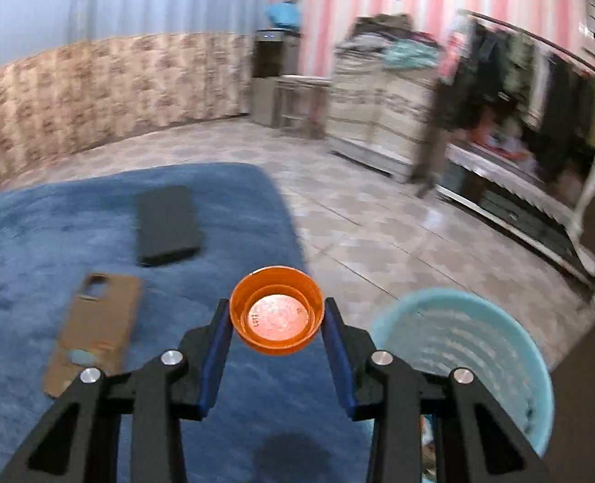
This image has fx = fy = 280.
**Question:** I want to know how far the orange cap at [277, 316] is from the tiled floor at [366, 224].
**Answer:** 130.7 centimeters

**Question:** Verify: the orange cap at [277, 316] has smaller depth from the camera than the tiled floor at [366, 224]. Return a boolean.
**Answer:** True

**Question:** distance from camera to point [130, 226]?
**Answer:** 34.5 centimeters

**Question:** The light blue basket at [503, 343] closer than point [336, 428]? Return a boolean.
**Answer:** False

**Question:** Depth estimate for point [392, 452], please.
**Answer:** 4.4 centimeters

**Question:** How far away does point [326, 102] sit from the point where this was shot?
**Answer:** 227.9 centimeters

